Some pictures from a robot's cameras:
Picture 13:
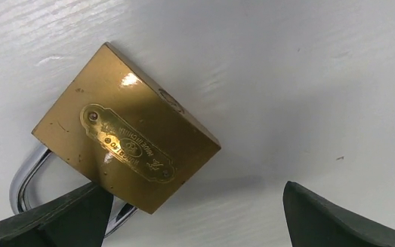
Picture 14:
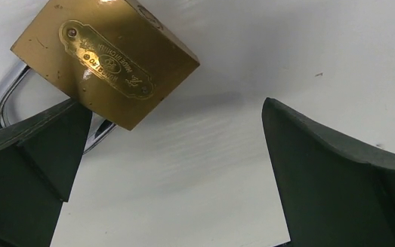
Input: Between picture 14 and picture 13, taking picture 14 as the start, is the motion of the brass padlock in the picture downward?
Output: yes
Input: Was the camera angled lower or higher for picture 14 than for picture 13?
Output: lower
